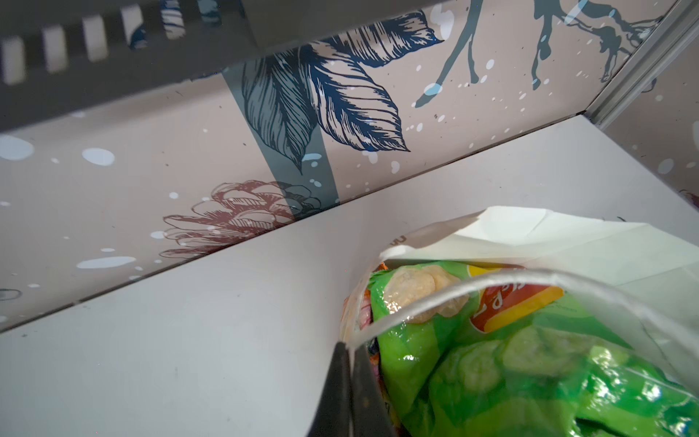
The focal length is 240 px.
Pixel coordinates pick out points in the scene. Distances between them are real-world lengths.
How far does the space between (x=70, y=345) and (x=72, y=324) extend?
0.03 m

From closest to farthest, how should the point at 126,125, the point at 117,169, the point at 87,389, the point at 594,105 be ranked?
the point at 126,125, the point at 117,169, the point at 87,389, the point at 594,105

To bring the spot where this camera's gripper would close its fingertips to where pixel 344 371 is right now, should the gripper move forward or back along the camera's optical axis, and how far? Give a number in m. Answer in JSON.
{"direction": "back", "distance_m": 0.018}

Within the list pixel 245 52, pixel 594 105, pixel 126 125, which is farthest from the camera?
pixel 594 105

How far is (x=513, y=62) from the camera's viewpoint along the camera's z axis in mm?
359

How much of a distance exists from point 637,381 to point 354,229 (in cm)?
33.3

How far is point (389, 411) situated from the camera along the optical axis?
0.12 m

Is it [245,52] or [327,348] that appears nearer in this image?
[245,52]

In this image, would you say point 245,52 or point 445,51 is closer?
point 245,52

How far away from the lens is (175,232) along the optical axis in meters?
0.38

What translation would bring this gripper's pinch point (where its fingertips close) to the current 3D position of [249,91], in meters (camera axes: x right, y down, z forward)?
(-0.105, -0.173, 0.170)

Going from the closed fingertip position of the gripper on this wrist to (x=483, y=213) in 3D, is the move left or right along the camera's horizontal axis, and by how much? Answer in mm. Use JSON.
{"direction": "right", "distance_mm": 66}

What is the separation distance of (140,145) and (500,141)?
58.7 centimetres

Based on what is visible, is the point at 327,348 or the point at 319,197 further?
the point at 319,197

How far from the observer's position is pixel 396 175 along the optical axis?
0.46 m

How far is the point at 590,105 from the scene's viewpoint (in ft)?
1.67

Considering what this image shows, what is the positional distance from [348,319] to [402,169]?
0.38 metres

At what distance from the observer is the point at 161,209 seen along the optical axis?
0.34m

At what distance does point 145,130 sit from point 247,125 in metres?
0.10

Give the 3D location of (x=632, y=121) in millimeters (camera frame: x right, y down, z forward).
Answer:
(555, -167, 478)

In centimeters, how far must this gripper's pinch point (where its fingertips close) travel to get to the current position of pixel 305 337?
28.1

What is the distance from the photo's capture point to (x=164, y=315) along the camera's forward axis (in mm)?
374

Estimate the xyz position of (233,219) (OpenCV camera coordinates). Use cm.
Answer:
(-18.6, 0.9, 39.9)

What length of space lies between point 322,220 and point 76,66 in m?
0.35

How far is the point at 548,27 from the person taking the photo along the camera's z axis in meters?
0.33

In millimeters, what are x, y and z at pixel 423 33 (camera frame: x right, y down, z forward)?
(86, -193, 282)

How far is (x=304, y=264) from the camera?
1.295 ft
